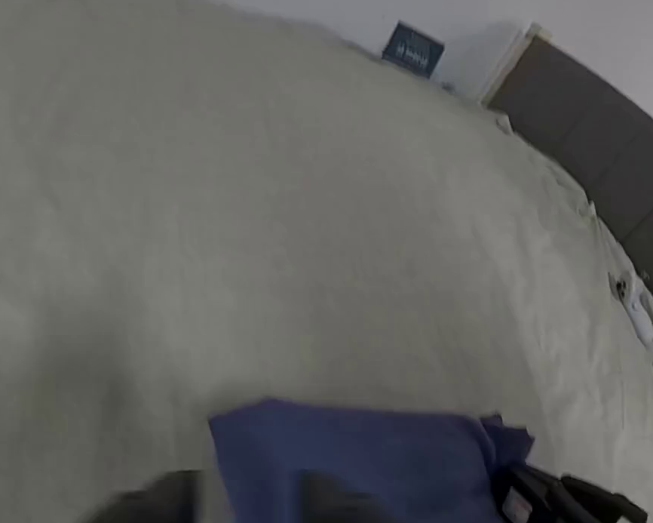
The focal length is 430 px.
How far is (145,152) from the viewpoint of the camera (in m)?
0.31

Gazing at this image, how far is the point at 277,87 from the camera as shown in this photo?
20.71 inches

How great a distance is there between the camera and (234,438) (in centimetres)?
19.0

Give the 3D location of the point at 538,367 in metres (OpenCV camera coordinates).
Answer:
(0.213, 0.100, 0.388)

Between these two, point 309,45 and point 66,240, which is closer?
point 66,240

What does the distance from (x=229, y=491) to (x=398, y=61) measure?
124.1 centimetres

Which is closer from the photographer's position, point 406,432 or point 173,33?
point 406,432

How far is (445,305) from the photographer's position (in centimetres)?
36.8

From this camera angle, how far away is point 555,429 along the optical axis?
340 mm

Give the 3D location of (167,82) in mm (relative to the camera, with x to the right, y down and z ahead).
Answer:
(-161, -192, 405)

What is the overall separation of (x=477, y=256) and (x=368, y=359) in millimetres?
243

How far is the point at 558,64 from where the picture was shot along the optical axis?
1010 mm

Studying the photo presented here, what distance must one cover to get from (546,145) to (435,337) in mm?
914

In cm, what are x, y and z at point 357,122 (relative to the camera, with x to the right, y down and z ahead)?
(4.5, -18.5, 55.9)

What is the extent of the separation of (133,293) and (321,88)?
1.568 ft

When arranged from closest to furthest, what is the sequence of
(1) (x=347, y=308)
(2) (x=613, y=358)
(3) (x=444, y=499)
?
1. (3) (x=444, y=499)
2. (1) (x=347, y=308)
3. (2) (x=613, y=358)

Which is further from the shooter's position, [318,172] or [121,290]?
[318,172]

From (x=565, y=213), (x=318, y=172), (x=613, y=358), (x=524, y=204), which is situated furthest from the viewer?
(x=565, y=213)

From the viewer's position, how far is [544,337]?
43.3 cm

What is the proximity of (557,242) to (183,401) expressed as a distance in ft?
2.10

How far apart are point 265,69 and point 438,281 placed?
1.244 ft

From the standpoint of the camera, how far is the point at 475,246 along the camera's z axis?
0.48 m

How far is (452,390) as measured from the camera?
0.30m
